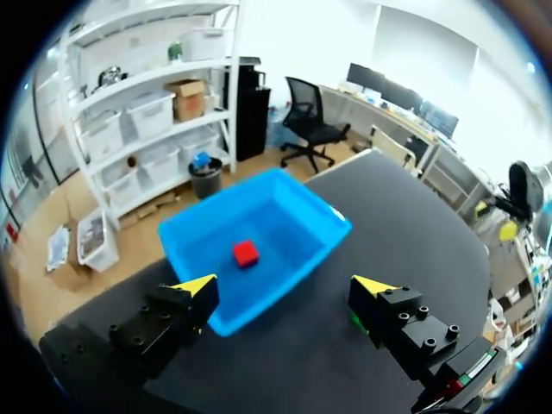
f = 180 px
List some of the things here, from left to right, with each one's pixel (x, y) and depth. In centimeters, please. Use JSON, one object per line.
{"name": "white metal shelf", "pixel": [148, 193], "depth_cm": 103.6}
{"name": "clear plastic storage box", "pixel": [151, 113], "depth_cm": 70.5}
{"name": "brown cardboard box", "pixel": [189, 101], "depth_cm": 87.2}
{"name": "black trash can", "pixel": [206, 181], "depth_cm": 113.4}
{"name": "red cube", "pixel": [246, 254], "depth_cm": 24.4}
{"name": "blue plastic bin", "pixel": [292, 229], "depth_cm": 32.4}
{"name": "black office chair", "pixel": [304, 118], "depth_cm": 144.5}
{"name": "white desk", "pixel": [340, 107], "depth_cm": 265.2}
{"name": "black computer monitor", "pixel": [358, 74], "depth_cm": 210.2}
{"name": "black computer monitor", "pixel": [406, 98], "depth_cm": 180.0}
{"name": "white chair", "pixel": [407, 159], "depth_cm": 112.8}

